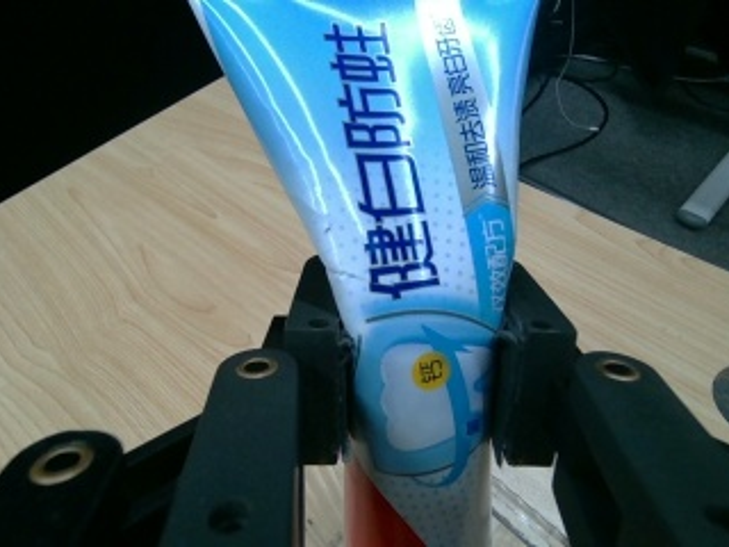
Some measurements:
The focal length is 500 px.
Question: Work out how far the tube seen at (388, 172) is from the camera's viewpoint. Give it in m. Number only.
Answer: 0.081

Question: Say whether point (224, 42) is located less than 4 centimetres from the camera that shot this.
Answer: No.

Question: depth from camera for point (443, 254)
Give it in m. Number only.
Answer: 0.081

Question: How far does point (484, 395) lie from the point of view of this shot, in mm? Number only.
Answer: 83

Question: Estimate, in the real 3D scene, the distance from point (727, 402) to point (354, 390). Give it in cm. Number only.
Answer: 28.1

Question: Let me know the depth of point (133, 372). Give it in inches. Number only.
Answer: 12.4

